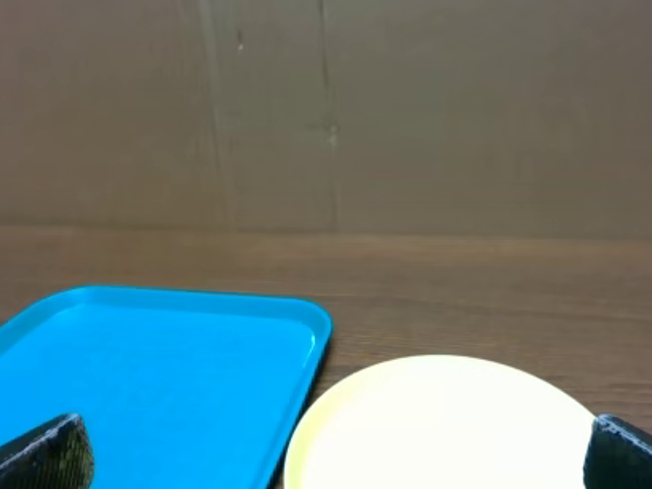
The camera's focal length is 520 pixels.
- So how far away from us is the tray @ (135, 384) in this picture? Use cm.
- 40 cm.
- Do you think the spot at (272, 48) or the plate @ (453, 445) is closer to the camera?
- The plate @ (453, 445).
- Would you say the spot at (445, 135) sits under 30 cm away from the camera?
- No.
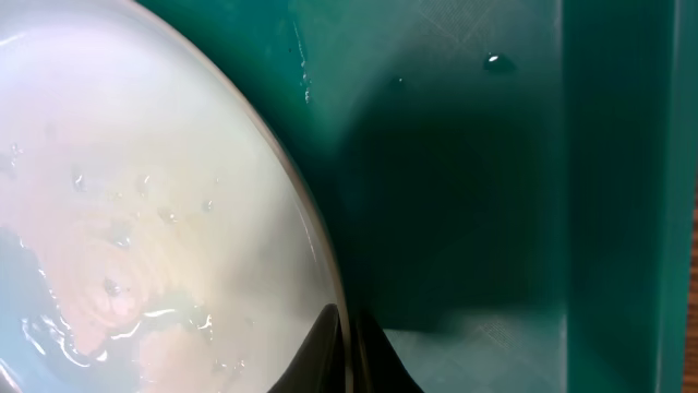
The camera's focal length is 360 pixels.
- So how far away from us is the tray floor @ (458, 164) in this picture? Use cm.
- 8 cm.
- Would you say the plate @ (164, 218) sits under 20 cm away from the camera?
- Yes.
